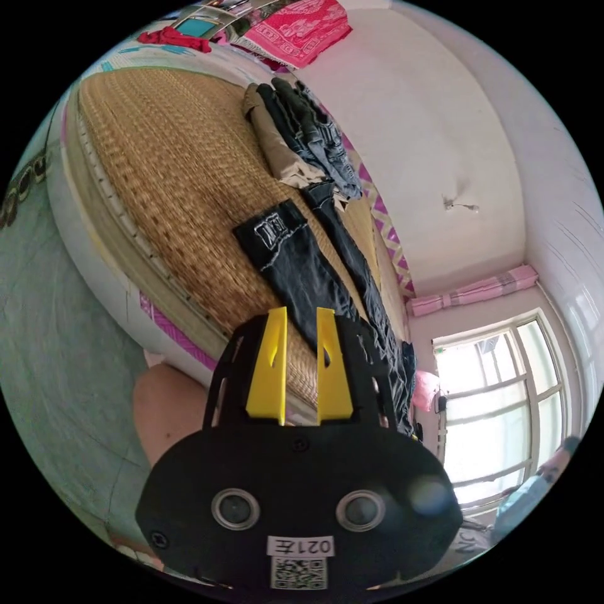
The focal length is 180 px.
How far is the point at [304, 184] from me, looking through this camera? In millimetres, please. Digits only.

330

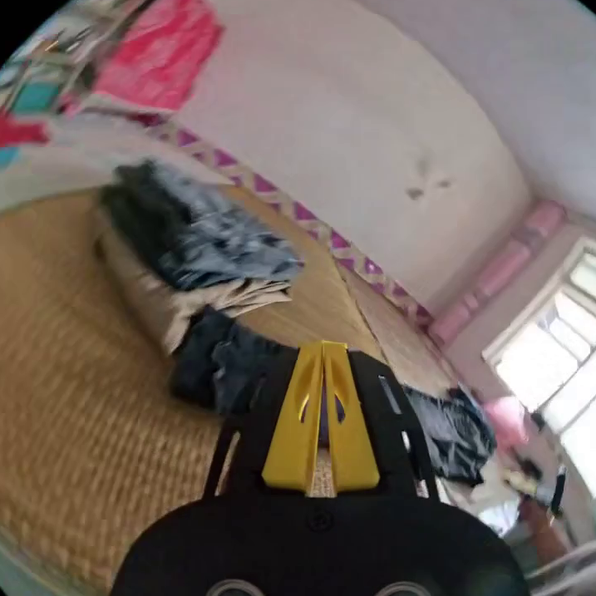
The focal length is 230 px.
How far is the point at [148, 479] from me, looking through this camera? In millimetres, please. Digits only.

139

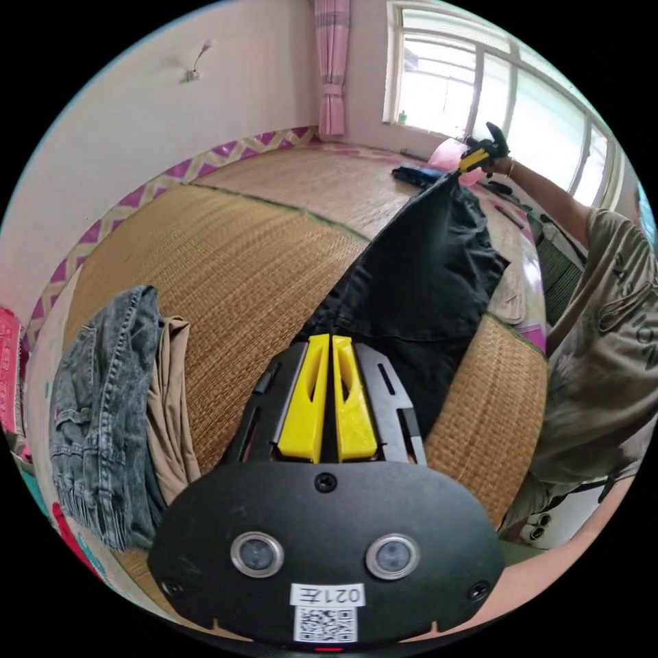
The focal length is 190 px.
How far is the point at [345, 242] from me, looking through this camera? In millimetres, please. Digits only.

398

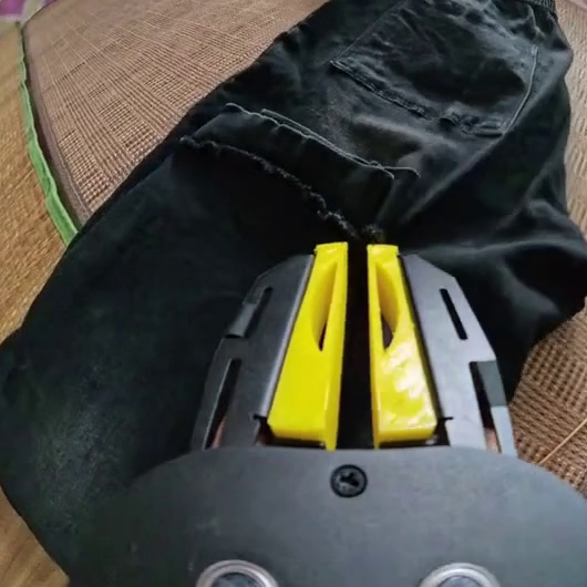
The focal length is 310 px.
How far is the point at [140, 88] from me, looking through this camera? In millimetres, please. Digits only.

317

